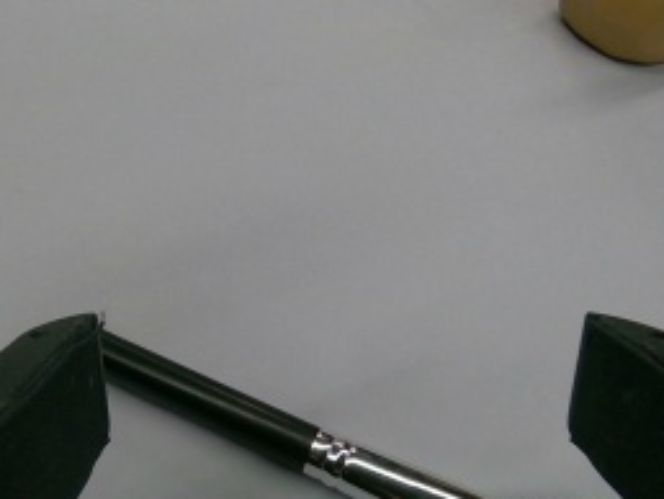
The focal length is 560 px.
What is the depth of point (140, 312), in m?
0.17
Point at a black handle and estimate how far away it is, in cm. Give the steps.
Location: (245, 417)
Edges: (194, 419), (211, 382)
Apparent size = sqrt((211 - 194)^2 + (419 - 382)^2) = 41 px
Physical size ≈ 1.1 cm
Depth = focal length * physical size / apparent size = 560 * 1.1 / 41 = 15.0 cm
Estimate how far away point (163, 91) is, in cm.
23.4
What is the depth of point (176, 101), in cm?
23.1
